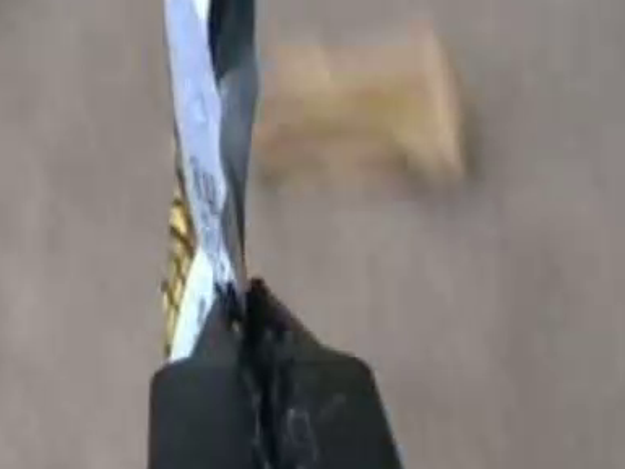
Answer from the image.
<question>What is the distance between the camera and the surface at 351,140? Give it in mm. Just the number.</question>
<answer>636</answer>
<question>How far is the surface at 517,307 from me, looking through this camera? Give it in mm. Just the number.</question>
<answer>550</answer>
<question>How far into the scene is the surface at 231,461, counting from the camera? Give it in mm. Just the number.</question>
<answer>105</answer>
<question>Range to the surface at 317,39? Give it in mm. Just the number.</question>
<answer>746</answer>
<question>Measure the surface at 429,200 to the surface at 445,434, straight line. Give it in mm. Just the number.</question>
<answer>148</answer>
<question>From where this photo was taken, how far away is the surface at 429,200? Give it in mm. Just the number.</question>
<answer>616</answer>
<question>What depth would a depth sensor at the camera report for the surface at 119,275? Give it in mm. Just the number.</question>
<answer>694</answer>
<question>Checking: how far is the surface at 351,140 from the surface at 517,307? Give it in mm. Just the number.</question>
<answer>163</answer>
